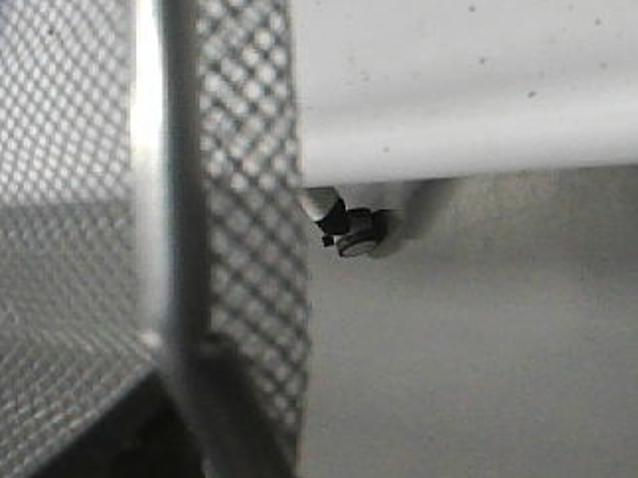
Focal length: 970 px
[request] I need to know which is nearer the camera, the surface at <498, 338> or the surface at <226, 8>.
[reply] The surface at <226, 8>, by the look of it.
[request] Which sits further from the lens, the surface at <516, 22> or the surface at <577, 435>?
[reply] The surface at <577, 435> is further away.
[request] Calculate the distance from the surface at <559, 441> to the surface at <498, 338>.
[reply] Straight line: 14.1 cm.
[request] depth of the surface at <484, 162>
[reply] The depth is 21.9 cm.
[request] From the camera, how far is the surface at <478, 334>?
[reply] It's about 121.3 cm away.
